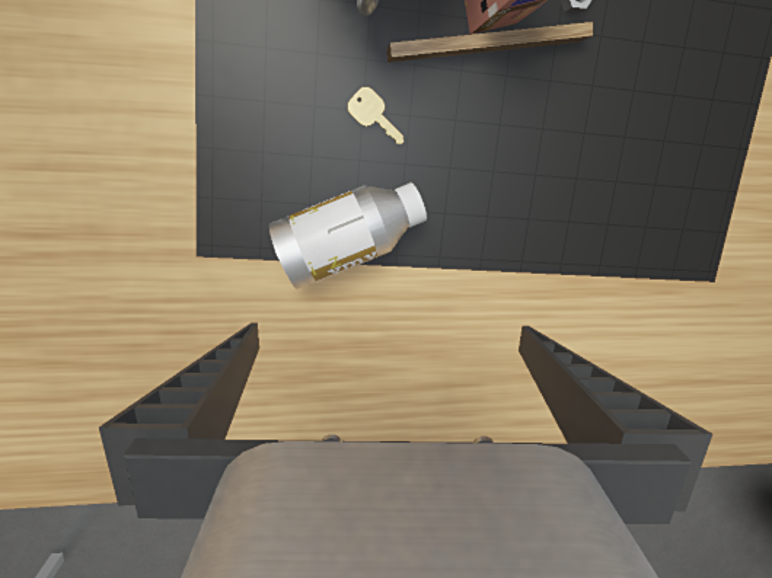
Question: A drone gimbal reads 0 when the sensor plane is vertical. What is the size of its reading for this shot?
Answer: ~71°

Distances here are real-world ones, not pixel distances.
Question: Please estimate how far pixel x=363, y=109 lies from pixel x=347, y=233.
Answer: ~4 inches

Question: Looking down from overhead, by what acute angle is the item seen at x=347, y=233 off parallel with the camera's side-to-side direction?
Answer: ~21°

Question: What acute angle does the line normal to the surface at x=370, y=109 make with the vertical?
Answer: ~0°

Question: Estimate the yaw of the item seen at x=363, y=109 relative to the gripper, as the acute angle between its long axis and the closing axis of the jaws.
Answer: ~42°

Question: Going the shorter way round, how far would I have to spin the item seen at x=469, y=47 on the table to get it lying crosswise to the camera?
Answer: ~7°

